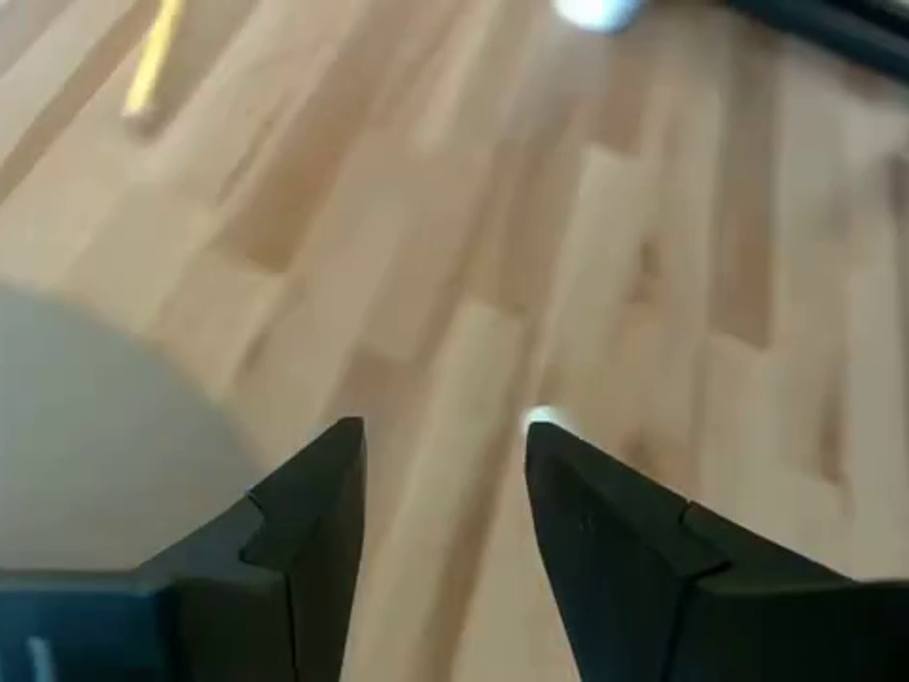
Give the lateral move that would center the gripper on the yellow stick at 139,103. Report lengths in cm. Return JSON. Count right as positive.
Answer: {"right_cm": -15.4}
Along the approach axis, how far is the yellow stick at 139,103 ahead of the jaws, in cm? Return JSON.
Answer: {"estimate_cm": 26.1}
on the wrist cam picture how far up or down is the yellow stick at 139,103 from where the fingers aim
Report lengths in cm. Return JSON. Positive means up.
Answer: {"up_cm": 6.7}
